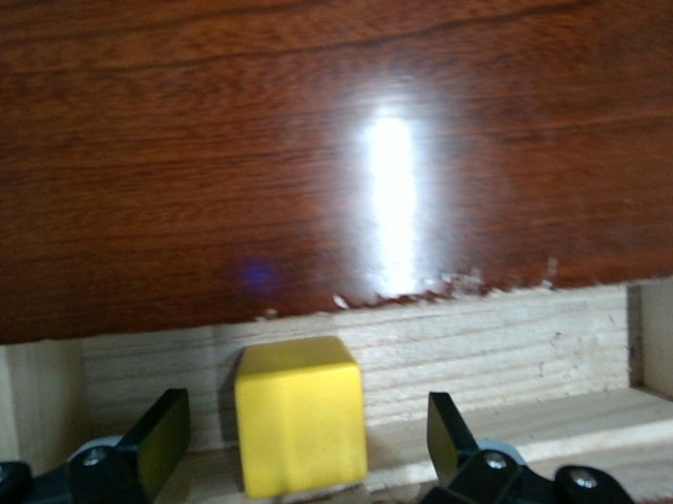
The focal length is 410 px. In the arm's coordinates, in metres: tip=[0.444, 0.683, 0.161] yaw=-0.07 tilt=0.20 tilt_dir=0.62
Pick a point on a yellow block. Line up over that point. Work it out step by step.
Yellow block: at (300, 414)
Going straight down, the gripper lands at: (312, 401)
Offset right in the picture: about -0.005 m
Offset up in the picture: about -0.005 m
Picture right, in the arm's axes = (cos(yaw), sin(yaw)) = (cos(-0.07), sin(-0.07)) = (0.998, -0.070)
Picture up, in the arm's axes = (-sin(yaw), cos(yaw)) = (0.070, 0.998)
Move = offset right * picture right + offset up * picture up = -0.005 * (0.998, -0.070) + (-0.005) * (0.070, 0.998) = (-0.005, -0.005) m
New position = tip + move = (0.444, 0.683) + (-0.005, -0.005) = (0.439, 0.678) m
Distance to move = sqrt((-0.005)^2 + (-0.005)^2) = 0.007 m
Lined up to begin with (within 0.02 m)? 0.007 < 0.02, so yes
